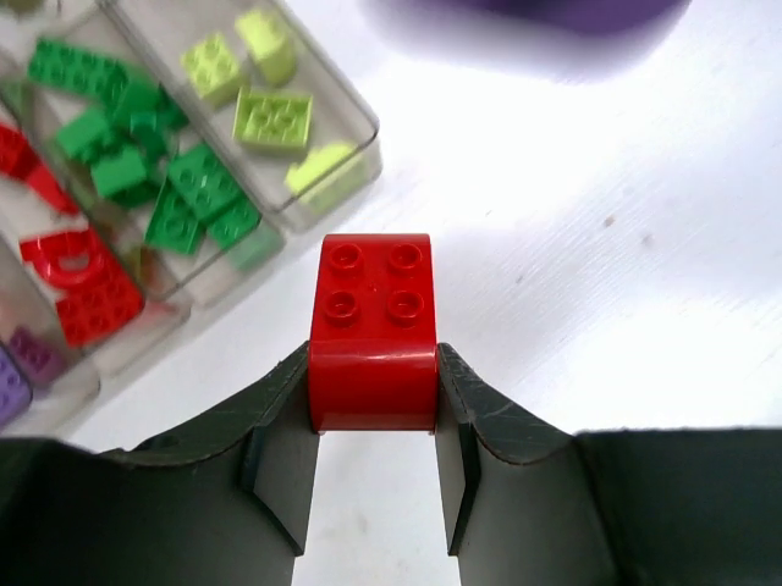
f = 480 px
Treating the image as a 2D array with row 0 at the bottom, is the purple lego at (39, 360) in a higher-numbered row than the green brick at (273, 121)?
no
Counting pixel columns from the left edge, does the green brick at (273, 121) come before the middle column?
yes
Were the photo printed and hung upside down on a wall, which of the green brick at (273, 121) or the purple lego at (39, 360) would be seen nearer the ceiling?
the purple lego
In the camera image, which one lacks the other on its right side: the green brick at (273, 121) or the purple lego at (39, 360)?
the green brick
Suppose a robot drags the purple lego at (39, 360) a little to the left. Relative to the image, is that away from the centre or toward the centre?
away from the centre
